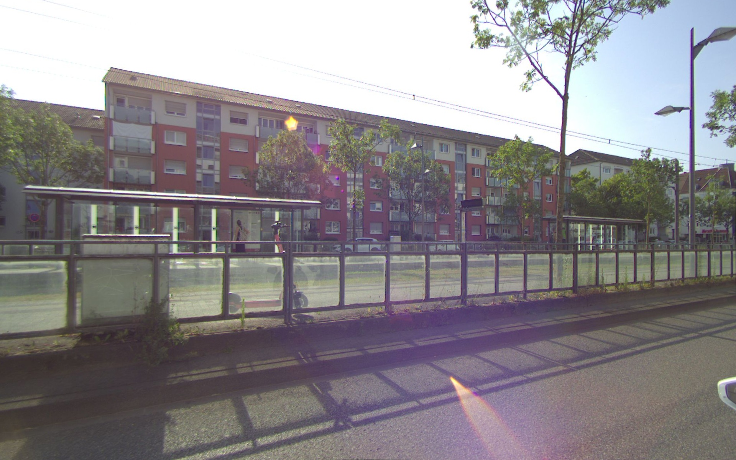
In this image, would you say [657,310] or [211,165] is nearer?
[657,310]

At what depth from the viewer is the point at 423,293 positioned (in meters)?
5.65

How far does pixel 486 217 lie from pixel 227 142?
35.6 m

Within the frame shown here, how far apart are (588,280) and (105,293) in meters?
8.00

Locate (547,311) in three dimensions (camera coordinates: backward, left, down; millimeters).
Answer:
(-6393, -2996, 1274)

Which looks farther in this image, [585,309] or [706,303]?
[706,303]

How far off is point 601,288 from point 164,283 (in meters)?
7.86

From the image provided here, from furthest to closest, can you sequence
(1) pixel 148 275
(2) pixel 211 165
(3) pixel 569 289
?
(2) pixel 211 165, (3) pixel 569 289, (1) pixel 148 275

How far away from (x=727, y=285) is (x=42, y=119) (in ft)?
98.7

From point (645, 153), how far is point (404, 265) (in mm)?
25779

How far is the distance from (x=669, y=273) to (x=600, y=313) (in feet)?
13.9

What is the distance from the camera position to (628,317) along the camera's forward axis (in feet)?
21.9

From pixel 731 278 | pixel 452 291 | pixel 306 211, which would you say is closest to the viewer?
pixel 452 291

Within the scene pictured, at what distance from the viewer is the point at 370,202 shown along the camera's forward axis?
45.9m

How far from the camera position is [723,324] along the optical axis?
6254mm

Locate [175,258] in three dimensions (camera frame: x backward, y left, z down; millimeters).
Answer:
(-4063, 2100, 264)

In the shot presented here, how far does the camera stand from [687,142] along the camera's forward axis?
10.0m

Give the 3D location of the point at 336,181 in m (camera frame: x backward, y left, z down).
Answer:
(-43.43, 3.98, -5.73)

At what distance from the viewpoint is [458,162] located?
5383 centimetres

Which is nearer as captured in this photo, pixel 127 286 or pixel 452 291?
pixel 127 286

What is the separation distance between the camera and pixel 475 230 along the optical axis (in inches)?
2106

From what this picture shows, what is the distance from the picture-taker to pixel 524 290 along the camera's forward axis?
7115 millimetres

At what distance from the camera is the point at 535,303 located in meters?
6.58
